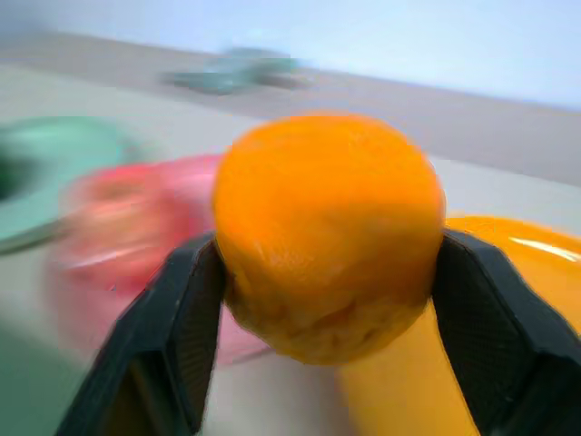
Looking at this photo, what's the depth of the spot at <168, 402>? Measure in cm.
6.2

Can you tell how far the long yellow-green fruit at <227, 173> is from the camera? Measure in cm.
not visible

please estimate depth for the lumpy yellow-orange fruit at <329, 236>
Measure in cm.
7.2

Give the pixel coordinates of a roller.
not in frame

